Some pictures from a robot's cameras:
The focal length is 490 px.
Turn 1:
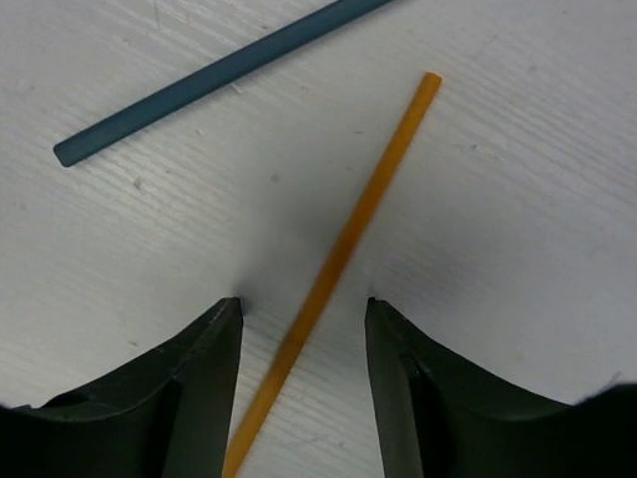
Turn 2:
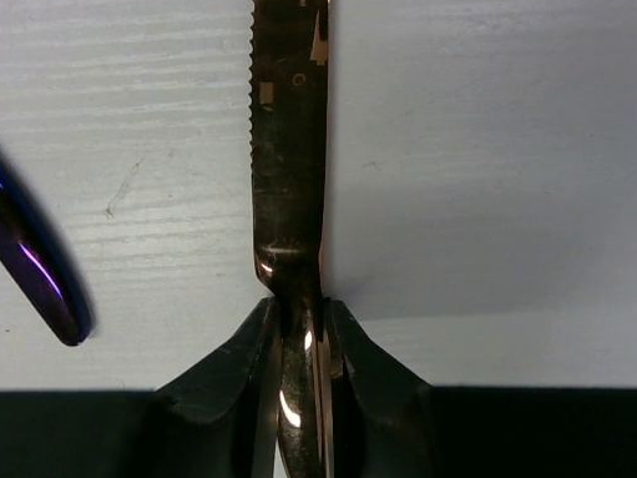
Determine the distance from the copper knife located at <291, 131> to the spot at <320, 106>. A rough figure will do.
1 centimeter.
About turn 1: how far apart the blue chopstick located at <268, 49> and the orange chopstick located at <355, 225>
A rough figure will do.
5 centimeters.
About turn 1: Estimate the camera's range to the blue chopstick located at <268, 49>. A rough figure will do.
12 centimeters.
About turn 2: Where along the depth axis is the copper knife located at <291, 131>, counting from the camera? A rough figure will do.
12 centimeters.
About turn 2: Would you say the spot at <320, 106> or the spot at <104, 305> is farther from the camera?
The spot at <104, 305>.
